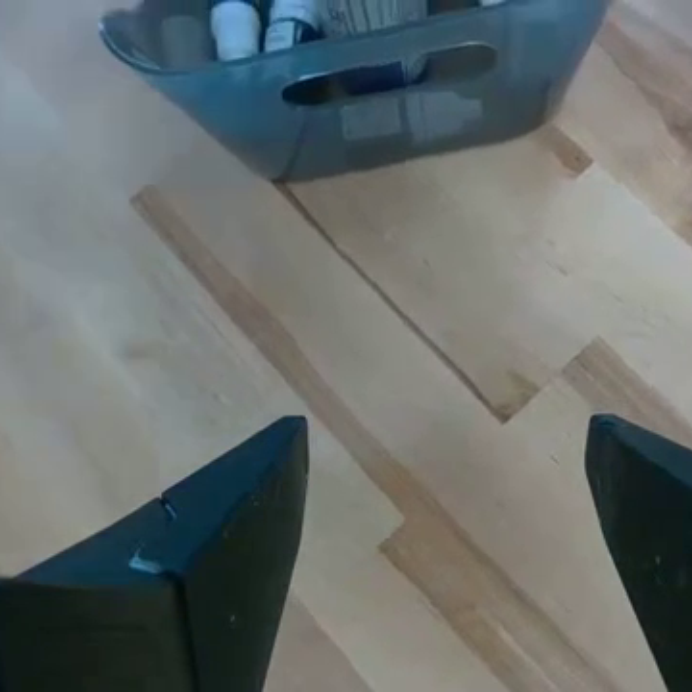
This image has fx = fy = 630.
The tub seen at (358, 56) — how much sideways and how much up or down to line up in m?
left by 0.022 meters, then up by 0.069 meters

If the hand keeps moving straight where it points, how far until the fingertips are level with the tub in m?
0.073 meters

